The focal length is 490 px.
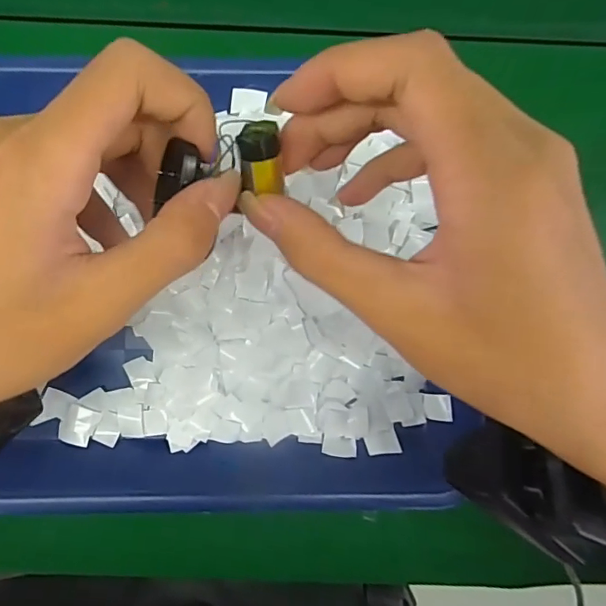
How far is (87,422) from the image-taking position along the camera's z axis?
287 millimetres

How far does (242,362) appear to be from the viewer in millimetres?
296

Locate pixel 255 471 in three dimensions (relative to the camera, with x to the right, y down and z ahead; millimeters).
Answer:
(-30, 99, 297)

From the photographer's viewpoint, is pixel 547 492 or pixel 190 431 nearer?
pixel 547 492

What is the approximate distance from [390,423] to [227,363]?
0.355 ft

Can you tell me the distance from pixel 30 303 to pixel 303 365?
0.20 meters

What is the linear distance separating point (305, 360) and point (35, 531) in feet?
0.68

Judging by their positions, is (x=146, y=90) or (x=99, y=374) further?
(x=99, y=374)

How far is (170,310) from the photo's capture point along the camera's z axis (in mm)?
287

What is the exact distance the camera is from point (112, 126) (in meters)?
0.13

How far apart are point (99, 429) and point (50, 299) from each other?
185 mm

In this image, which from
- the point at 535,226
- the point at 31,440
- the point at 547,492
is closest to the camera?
the point at 535,226

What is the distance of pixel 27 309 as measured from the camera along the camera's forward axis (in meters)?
0.13

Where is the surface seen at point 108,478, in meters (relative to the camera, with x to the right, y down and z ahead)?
(-0.117, 0.104, 0.285)

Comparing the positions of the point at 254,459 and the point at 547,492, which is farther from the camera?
the point at 254,459

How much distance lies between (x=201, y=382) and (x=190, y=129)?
7.11 inches

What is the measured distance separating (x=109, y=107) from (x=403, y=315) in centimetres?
10.4

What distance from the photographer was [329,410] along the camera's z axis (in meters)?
0.31

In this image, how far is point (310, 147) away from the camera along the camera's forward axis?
0.561 feet

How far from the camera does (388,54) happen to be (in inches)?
5.19

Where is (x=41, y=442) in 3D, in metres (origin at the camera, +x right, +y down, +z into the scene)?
(-0.156, 0.083, 0.278)

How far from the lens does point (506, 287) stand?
5.44 inches

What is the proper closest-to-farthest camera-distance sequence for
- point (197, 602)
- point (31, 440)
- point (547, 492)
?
point (547, 492)
point (31, 440)
point (197, 602)
